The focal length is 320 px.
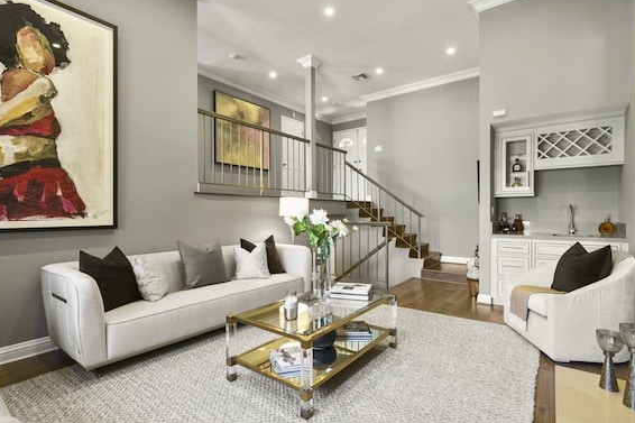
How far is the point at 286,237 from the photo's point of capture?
494 centimetres

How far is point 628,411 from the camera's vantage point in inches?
67.6

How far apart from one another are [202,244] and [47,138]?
68.4 inches

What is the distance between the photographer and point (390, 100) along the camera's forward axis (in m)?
6.91

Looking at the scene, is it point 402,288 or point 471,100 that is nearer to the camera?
point 402,288

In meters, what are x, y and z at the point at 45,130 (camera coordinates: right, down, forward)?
(-2.17, -0.64, 2.56)

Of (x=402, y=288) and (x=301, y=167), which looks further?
(x=301, y=167)

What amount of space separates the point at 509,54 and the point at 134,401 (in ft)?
16.0

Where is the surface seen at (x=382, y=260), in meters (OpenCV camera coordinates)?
(1.21, 0.93, 6.03)

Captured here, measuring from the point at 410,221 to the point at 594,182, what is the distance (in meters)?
3.08

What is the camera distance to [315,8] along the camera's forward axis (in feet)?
13.4

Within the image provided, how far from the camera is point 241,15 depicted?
422cm

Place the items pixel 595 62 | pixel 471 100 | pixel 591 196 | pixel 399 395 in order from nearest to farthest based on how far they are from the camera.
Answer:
pixel 399 395 → pixel 595 62 → pixel 591 196 → pixel 471 100

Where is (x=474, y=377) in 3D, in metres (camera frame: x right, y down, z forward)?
(1.02, 1.08, 2.10)

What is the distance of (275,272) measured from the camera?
3638 millimetres

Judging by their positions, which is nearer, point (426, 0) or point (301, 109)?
point (426, 0)

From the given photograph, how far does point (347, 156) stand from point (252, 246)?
5.37 m

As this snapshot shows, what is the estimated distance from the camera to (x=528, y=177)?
4.04m

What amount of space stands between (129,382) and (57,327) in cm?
72

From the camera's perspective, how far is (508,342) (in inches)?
106

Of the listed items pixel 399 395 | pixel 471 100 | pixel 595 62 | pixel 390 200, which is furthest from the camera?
pixel 390 200

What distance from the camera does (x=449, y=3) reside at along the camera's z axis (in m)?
3.99

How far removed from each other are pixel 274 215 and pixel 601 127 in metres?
4.05
